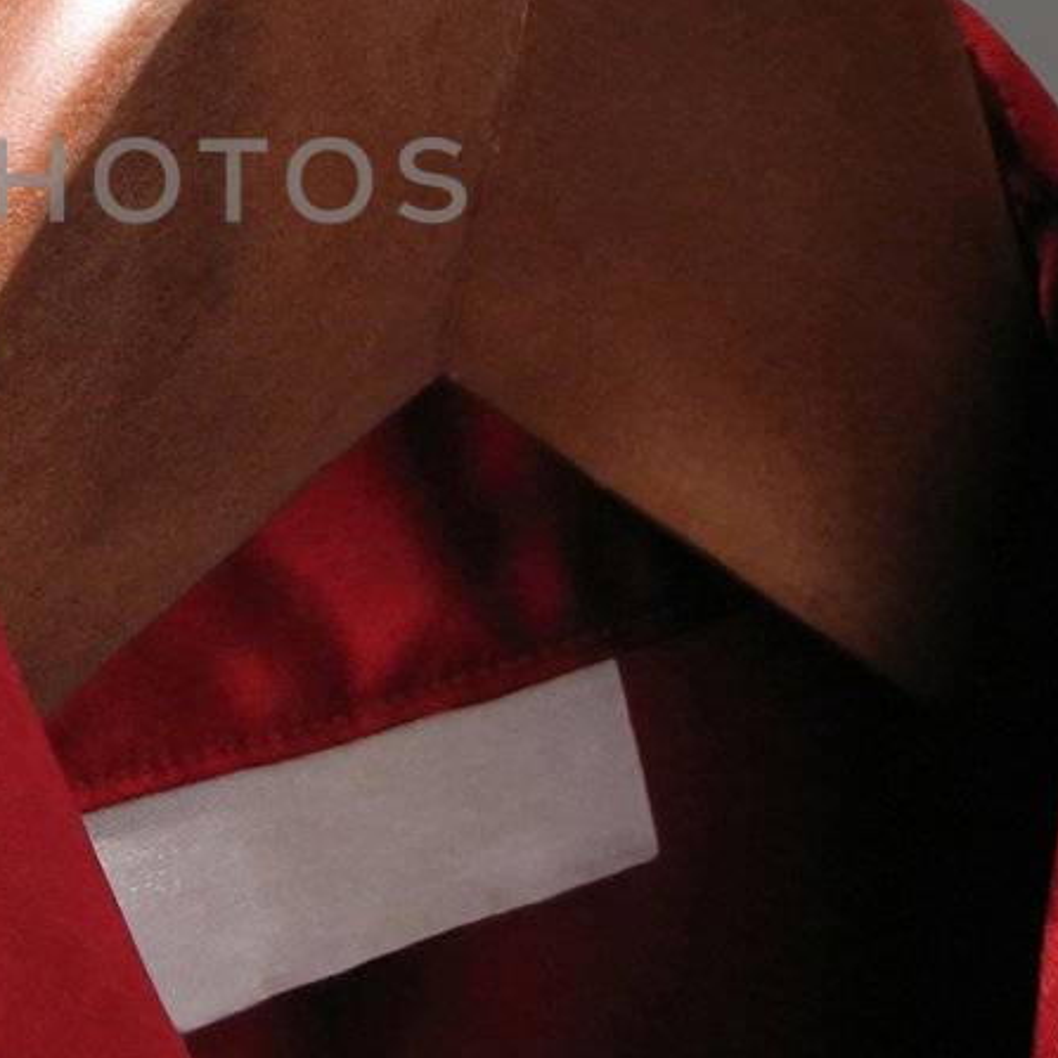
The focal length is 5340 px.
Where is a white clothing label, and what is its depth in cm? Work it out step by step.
Pixel: (377, 843)
Opposite edges: (133, 919), (642, 753)
Apparent span = sqrt((642 - 133)**2 + (919 - 753)**2) = 535 px
Actual span ~ 4.8 cm
Depth = focal length * actual span / apparent span = 5340 * 4.8 / 535 = 47.9 cm
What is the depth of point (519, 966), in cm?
50.3
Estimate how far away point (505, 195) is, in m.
0.422
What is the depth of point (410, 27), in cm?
40.5
